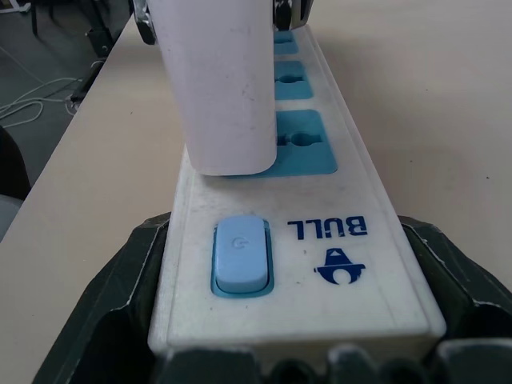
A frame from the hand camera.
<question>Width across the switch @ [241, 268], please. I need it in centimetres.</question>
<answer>1.1 cm or so.</answer>
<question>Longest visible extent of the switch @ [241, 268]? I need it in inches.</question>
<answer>Best guess, 0.7 in.</answer>
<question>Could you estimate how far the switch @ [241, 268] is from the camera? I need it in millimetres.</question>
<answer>I'd say 64 mm.</answer>
